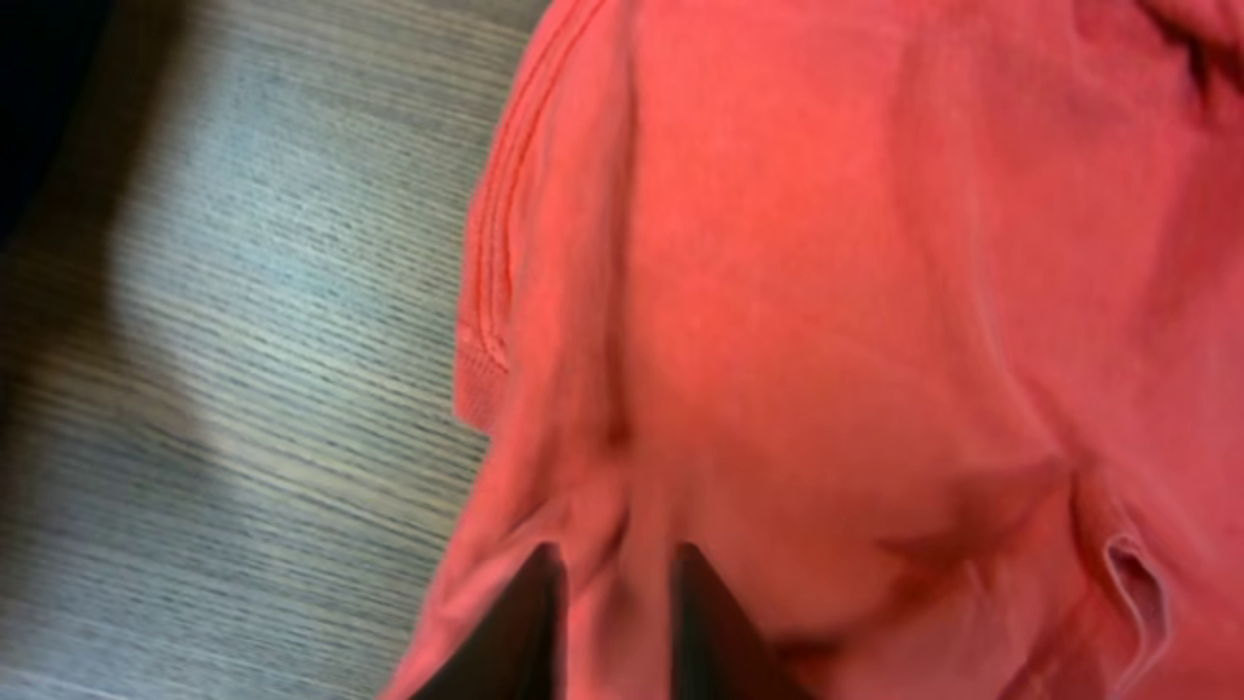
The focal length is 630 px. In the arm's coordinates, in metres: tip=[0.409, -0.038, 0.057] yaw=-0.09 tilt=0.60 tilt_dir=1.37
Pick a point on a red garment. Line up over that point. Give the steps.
Red garment: pixel (852, 321)
Spot straight below the gripper: (599, 521)
Offset right in the picture: about 0.069 m
Offset up in the picture: about 0.052 m
Picture right, in the arm's axes = (cos(yaw), sin(yaw)) = (cos(-0.09), sin(-0.09)) = (0.996, -0.090)
Picture up, in the arm's axes = (-sin(yaw), cos(yaw)) = (0.090, 0.996)
Move = offset right * picture right + offset up * picture up = 0.069 * (0.996, -0.090) + 0.052 * (0.090, 0.996) = (0.073, 0.046) m
Target = tip + move = (0.409, -0.038) + (0.073, 0.046) = (0.482, 0.008) m
Length of the move = sqrt(0.073^2 + 0.046^2) = 0.086 m
Already lined up (within 0.02 m)? 0.086 >= 0.02, so no
